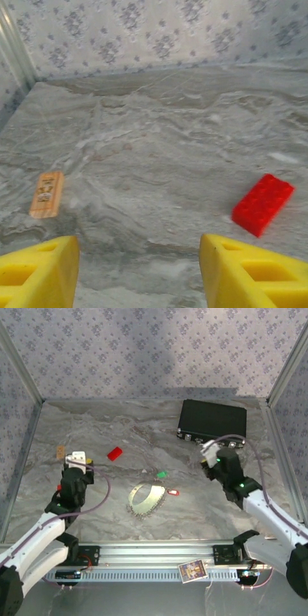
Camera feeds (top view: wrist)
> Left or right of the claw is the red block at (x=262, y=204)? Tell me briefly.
Right, as far as I can tell.
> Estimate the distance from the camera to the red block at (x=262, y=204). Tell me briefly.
Maybe 24.2 centimetres.
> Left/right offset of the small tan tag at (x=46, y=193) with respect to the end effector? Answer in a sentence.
I'd say 11.0 centimetres to the left.
